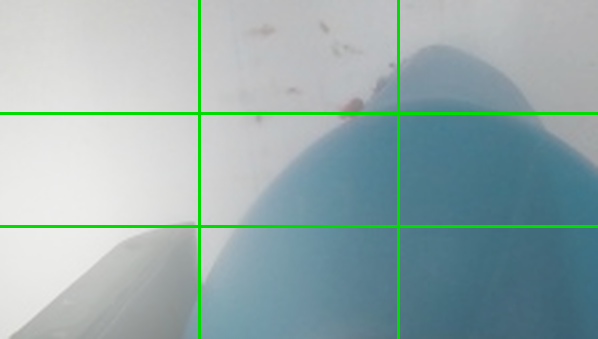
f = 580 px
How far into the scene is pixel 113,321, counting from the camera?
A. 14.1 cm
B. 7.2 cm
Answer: B
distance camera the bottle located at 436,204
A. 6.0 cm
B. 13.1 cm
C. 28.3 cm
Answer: A
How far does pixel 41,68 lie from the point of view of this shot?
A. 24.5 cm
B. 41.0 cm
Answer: A
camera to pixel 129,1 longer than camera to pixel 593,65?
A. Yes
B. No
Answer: A
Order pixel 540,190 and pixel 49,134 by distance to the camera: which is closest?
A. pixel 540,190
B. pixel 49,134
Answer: A
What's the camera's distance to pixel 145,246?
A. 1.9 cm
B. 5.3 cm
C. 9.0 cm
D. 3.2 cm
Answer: C
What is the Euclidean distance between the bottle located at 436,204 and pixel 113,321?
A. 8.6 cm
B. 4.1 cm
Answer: B
